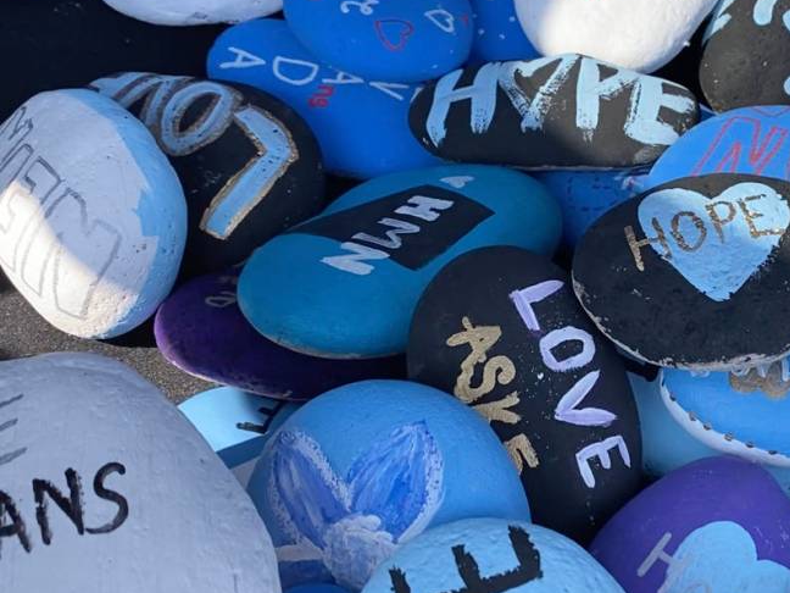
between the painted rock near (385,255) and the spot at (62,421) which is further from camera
The painted rock near (385,255).
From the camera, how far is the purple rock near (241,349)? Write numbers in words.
Forty-two centimetres.
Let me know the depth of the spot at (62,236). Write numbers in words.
Forty-two centimetres.
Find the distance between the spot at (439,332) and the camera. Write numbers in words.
Forty centimetres.
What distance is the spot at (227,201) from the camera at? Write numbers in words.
Forty-four centimetres.
